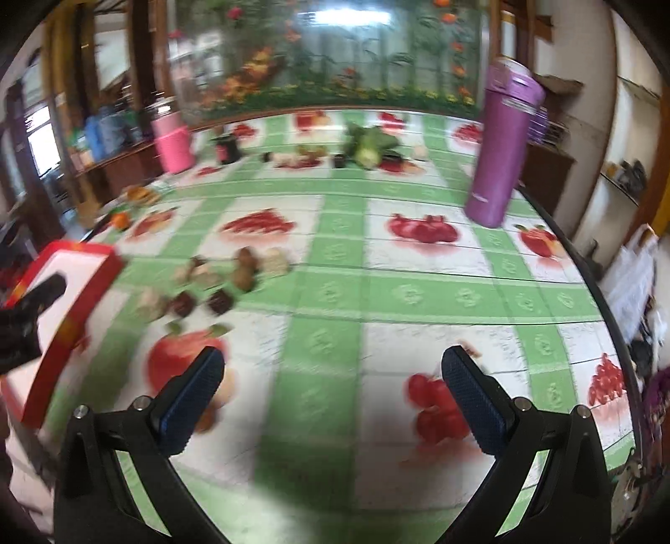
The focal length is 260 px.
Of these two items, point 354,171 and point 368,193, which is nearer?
point 368,193

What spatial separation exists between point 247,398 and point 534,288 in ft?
0.951

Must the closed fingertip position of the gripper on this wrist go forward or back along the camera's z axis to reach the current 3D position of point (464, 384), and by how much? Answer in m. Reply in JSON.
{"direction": "back", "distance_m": 0.046}

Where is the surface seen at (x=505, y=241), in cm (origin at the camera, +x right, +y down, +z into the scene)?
(22.0, -4.4, 27.1)

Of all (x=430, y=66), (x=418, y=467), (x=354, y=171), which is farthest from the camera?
(x=430, y=66)

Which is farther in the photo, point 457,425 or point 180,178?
point 180,178

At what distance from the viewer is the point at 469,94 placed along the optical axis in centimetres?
96.2

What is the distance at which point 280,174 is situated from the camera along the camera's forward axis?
1.345 feet

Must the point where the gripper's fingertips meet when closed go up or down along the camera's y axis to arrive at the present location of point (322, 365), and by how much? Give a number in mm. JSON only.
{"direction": "down", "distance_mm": 26}

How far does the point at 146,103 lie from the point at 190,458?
5.858ft

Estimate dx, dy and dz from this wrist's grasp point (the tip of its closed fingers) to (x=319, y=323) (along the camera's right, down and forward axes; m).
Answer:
(-0.011, 0.001, 0.071)

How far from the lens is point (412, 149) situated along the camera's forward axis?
1.487 feet

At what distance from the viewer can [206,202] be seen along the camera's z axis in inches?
14.12

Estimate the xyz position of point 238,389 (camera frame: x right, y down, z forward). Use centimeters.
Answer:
(-6.6, 8.0, 16.0)

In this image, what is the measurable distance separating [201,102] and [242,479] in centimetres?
164.5

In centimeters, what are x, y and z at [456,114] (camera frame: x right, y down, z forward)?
(65.4, -85.2, 104.2)

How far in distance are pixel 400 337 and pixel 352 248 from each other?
4.35 inches

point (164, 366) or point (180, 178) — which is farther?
point (180, 178)

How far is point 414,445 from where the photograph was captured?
13.0cm

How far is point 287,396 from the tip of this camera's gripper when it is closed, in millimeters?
61

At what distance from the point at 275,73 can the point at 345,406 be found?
4.750ft

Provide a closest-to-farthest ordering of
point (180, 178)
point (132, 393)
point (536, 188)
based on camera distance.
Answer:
point (132, 393)
point (180, 178)
point (536, 188)

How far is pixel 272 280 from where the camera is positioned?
23.5 cm

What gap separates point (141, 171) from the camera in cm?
114.2

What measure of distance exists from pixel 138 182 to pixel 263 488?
5.733 feet

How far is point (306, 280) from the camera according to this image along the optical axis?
0.766 feet

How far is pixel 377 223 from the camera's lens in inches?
11.60
